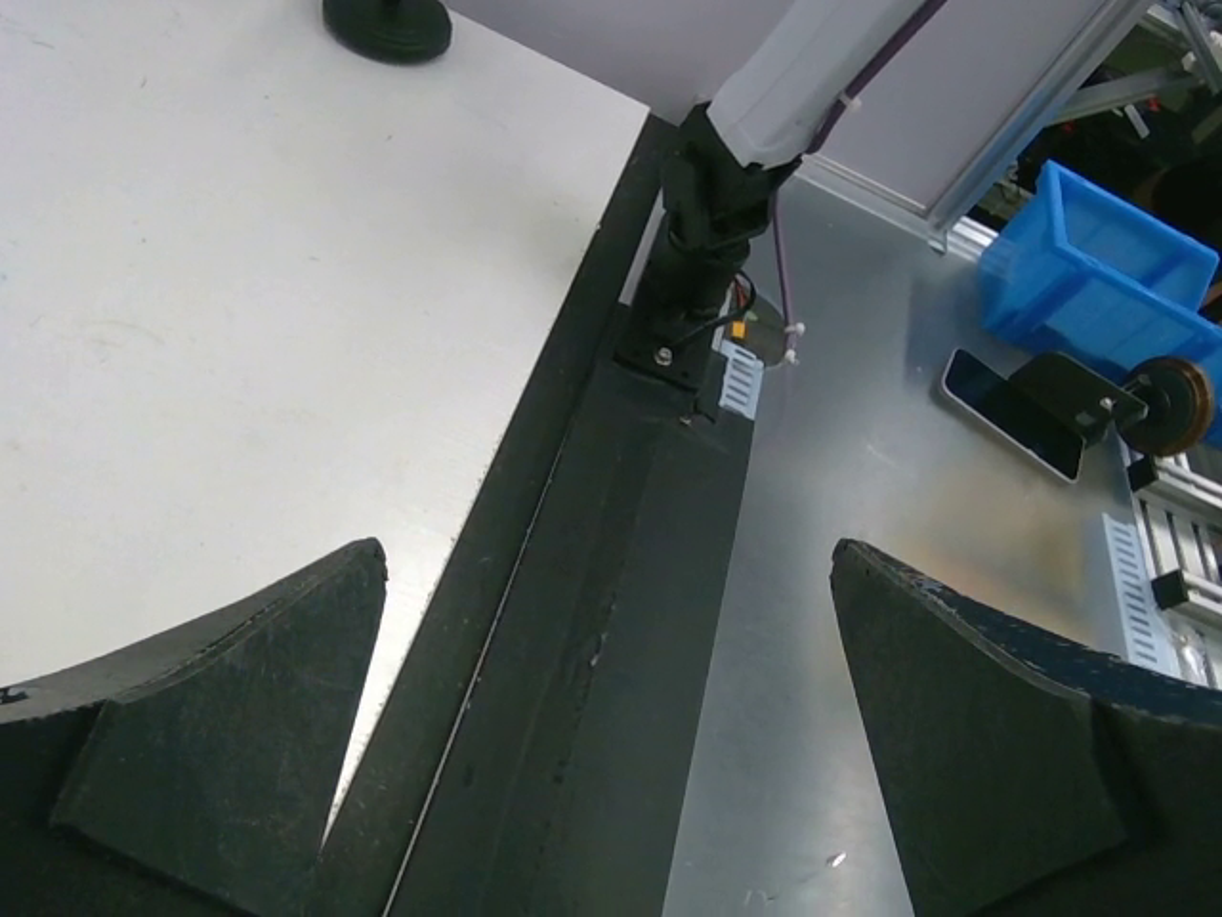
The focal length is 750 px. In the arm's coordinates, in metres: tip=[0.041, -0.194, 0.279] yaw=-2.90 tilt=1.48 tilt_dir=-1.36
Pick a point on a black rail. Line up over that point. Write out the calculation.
Black rail: pixel (573, 631)
Spot straight below the gripper: (418, 800)
Offset right in the image ≈ 0.073 m
Offset up in the image ≈ 0.096 m
Image right, in the arm's axes = (cos(yaw), sin(yaw)) = (cos(-2.90), sin(-2.90)) = (-0.971, -0.239)
Image up, in the arm's axes = (-sin(yaw), cos(yaw)) = (0.239, -0.971)
Move = offset right · image right + offset up · image up = 0.073 · (-0.971, -0.239) + 0.096 · (0.239, -0.971) = (-0.048, -0.111) m
Target = tip + move = (0.041, -0.194) + (-0.048, -0.111) = (-0.007, -0.305) m
Distance to move = √((-0.048)² + (-0.111)²) = 0.121 m
Lined up before moving (within 0.02 m)? 0.121 ≥ 0.02, so no
